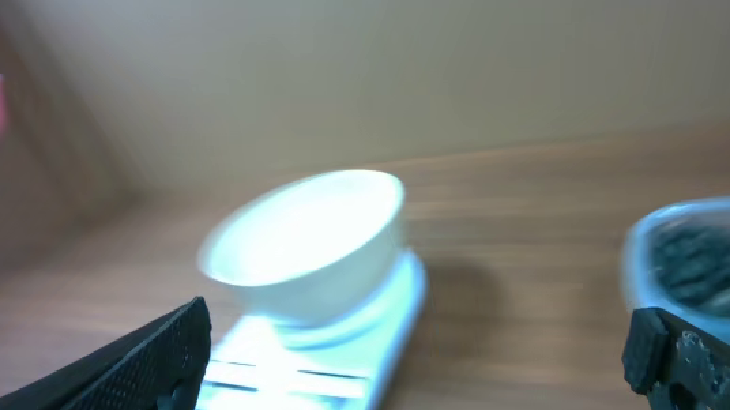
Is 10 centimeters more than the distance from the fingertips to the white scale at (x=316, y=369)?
No.
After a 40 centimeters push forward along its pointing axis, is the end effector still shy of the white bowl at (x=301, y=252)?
No.
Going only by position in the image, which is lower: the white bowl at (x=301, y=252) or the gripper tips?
The gripper tips.
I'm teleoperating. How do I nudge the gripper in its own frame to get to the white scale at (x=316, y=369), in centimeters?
8.2 to the left, 20.1 down, 16.0 forward
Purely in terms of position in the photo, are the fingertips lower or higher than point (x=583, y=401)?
Higher.
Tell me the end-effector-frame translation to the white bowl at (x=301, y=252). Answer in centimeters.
12.5 to the left, 19.0 down, 29.0 forward
